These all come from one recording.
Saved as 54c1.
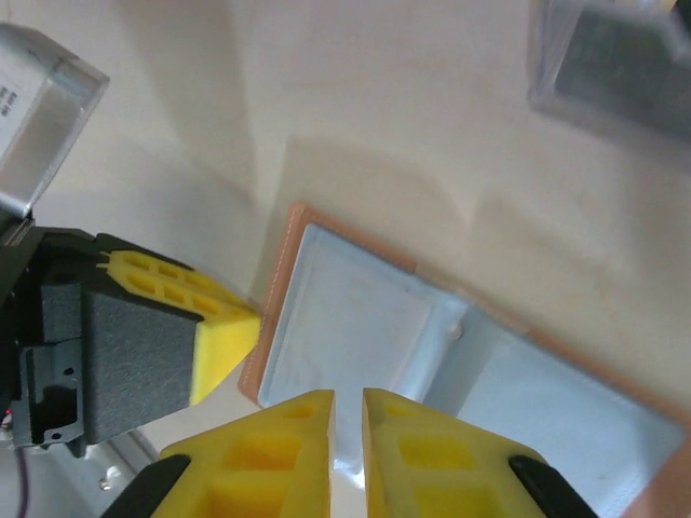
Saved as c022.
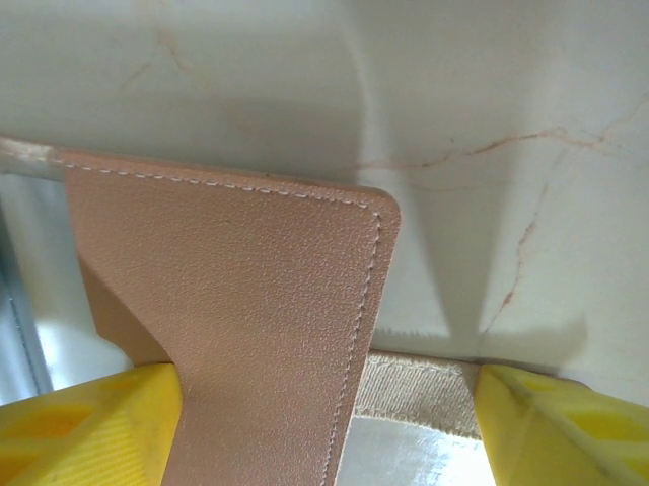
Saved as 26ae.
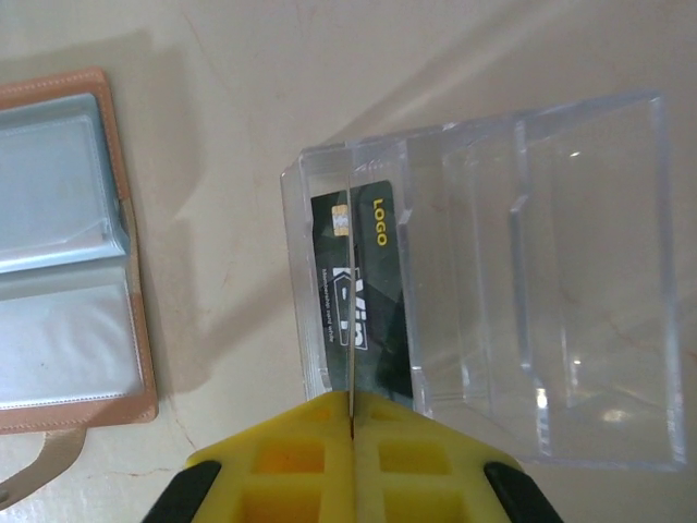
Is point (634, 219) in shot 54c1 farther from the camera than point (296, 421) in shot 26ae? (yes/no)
Yes.

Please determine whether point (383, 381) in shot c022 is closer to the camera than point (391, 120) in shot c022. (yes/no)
No.

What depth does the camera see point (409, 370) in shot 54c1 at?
About 15.1 centimeters.

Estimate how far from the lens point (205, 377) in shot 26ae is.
About 19.5 centimeters.

